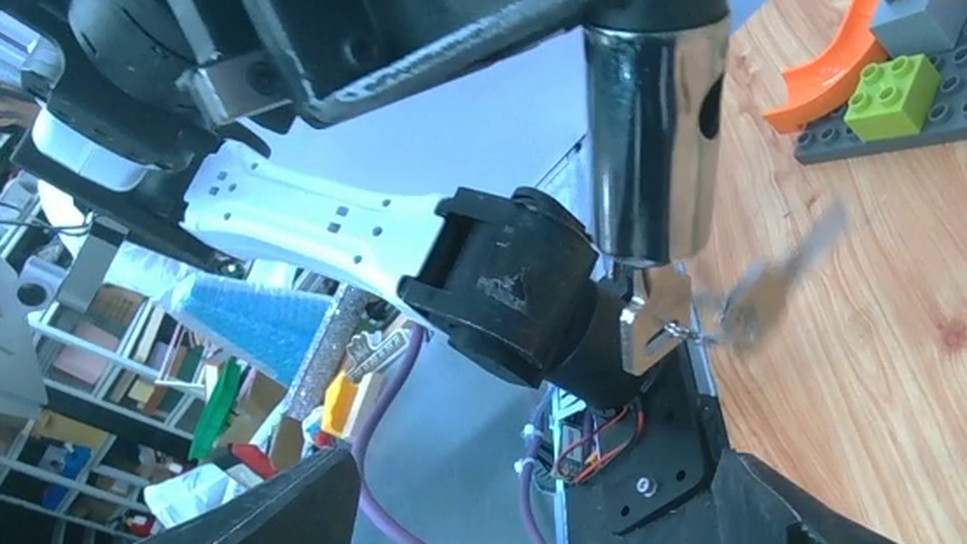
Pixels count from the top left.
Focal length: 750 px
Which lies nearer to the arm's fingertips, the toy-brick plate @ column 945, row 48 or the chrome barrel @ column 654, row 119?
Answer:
The chrome barrel is the nearer one.
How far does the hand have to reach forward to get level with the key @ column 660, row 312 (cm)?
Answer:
22.0 centimetres forward.
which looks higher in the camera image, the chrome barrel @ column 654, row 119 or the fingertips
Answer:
The chrome barrel @ column 654, row 119 is higher in the camera image.
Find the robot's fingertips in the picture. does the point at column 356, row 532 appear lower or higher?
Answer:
The point at column 356, row 532 is lower in the picture.
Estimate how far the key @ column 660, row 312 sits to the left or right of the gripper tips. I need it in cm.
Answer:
Roughly 6.4 centimetres right.
